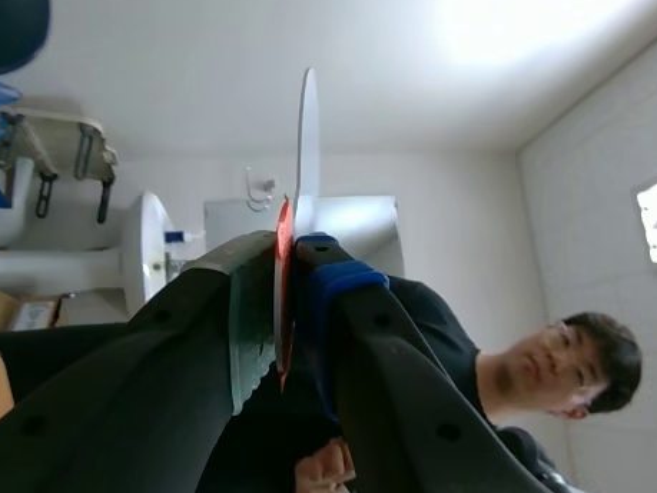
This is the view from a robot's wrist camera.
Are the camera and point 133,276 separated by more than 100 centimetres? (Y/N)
Y.
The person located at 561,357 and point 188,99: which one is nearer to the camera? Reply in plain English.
Comparing how far the person located at 561,357 and point 188,99 are from the camera, the nearer is the person located at 561,357.
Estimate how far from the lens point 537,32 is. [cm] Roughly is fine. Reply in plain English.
From the viewpoint of this photo, point 537,32 is 181 centimetres away.
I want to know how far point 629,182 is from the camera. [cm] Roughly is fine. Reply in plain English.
The distance between the lens and point 629,182 is 207 centimetres.
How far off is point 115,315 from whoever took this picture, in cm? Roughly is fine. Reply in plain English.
The camera is separated from point 115,315 by 254 centimetres.
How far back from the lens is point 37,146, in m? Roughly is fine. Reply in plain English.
The camera sees point 37,146 at a depth of 2.22 metres.
